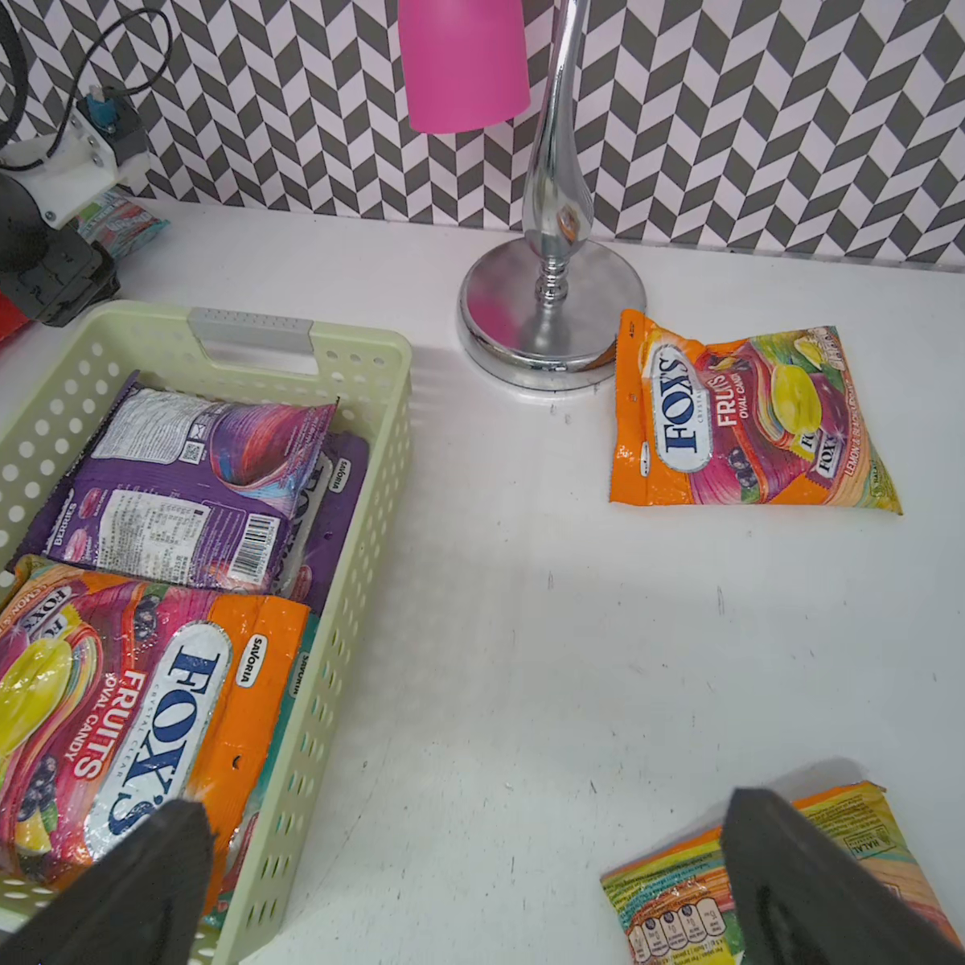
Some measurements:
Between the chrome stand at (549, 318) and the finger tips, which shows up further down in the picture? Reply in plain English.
The finger tips are further down in the picture.
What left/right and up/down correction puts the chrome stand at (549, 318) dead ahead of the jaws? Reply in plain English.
0.085 m right and 0.021 m up, then it's aligned.
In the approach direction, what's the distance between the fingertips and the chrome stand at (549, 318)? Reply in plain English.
I'd say 0.370 m.
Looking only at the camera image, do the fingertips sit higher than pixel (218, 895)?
Yes.
